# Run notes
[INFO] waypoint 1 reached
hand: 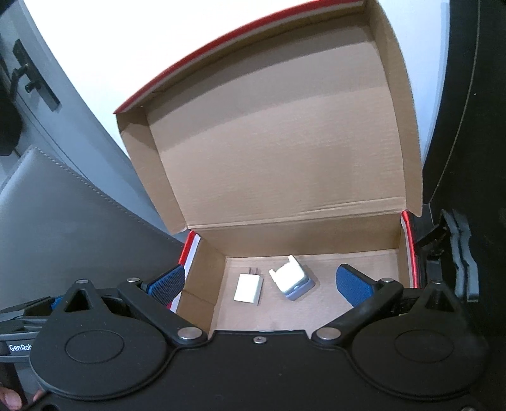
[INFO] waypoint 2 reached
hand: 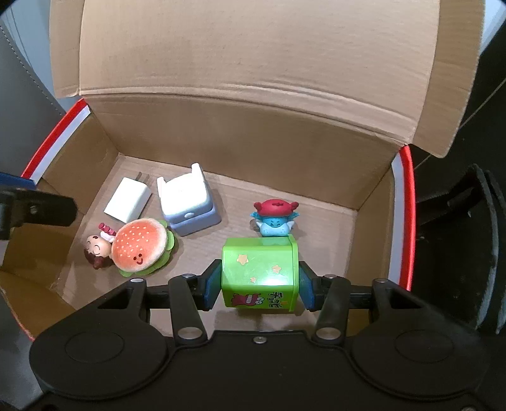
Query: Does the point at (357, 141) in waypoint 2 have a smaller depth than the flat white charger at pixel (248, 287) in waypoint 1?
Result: Yep.
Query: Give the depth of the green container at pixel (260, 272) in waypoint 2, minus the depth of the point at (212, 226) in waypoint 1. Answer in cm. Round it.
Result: -22 cm.
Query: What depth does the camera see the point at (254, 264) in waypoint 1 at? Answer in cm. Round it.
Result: 41 cm.
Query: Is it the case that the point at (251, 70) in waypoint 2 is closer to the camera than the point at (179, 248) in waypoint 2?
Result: Yep.
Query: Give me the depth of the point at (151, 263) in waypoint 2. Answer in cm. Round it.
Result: 19 cm.
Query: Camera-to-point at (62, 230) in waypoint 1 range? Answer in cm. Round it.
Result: 25 cm.
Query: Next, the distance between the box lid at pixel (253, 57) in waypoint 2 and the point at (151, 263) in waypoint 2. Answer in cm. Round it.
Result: 18 cm.
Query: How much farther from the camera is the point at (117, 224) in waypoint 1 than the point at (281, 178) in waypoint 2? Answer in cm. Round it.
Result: 10 cm.
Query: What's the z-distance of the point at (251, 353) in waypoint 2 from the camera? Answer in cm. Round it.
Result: 5 cm.
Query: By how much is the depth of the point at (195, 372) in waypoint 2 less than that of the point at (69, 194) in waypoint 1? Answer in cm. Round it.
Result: 22 cm.
